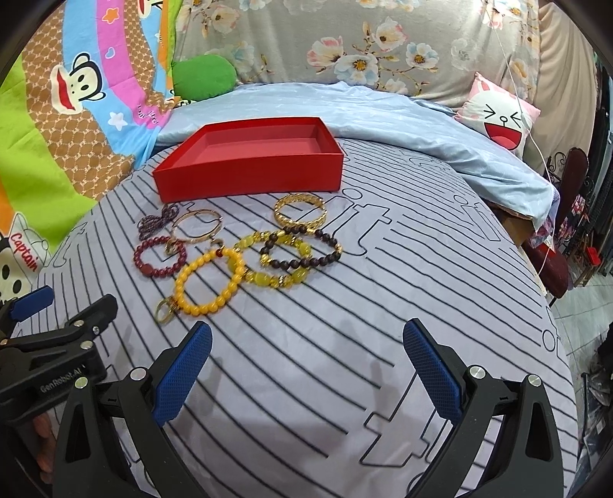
Q: The surface at [267, 105] and the surface at [339, 227]: distance?
a: 557 millimetres b: 358 millimetres
A: a: 557 millimetres
Q: I want to know how far the surface at [326, 140] is from the camera.
a: 354 millimetres b: 771 millimetres
A: a: 354 millimetres
Q: Estimate the depth separation of the surface at [267, 105] relative to the surface at [500, 320].
a: 291 millimetres b: 199 millimetres c: 427 millimetres d: 136 millimetres
A: c: 427 millimetres
